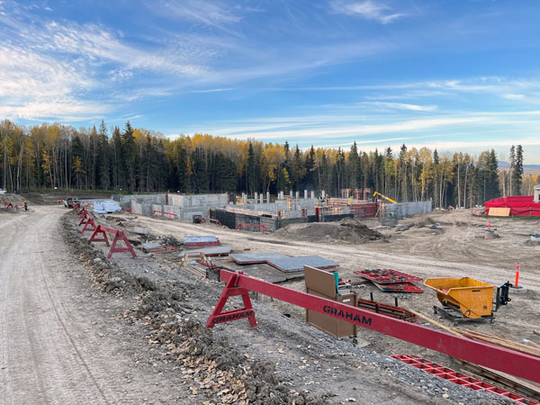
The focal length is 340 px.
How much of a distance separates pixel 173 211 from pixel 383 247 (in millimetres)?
22621

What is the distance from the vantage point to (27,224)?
21.8 metres

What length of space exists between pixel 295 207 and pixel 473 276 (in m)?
24.2

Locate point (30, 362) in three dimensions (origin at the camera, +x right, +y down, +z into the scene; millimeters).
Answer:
(-3306, 2202, 4668)

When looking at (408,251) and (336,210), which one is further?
(336,210)

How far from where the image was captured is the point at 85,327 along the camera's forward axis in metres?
5.81

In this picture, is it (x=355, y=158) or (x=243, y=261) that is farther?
(x=355, y=158)

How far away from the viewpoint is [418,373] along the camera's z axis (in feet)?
15.3

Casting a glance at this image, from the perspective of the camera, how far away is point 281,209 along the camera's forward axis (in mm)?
37344

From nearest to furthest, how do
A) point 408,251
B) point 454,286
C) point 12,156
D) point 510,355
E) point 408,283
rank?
point 510,355 < point 454,286 < point 408,283 < point 408,251 < point 12,156

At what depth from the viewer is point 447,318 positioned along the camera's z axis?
9.01 meters

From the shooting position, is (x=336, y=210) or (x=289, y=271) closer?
(x=289, y=271)

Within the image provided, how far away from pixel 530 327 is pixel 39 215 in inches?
1287

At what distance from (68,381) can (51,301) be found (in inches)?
143

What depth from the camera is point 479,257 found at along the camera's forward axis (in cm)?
1770

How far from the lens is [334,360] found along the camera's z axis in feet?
15.6

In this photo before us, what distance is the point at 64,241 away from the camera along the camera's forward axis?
1501 cm

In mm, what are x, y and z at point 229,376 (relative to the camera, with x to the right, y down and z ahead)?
(-479, 2083, 4051)

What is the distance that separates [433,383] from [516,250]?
18681 mm

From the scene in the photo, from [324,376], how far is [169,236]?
1917 centimetres

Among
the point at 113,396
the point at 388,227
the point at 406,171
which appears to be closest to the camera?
the point at 113,396

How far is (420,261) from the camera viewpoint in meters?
16.2

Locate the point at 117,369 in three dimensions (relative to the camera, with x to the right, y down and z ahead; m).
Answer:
(-2.00, 2.19, 4.44)
